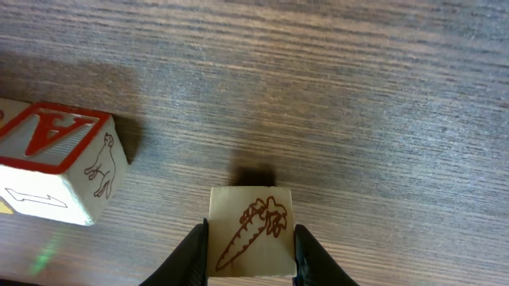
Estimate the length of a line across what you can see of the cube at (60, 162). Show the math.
Real size ~ 4.1 cm
Opposite edges: (56, 219), (65, 105)
Apparent size = sqrt((65 - 56)**2 + (219 - 105)**2) = 114 px
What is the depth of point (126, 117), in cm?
9.4
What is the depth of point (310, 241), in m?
0.08
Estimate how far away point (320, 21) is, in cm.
6.3
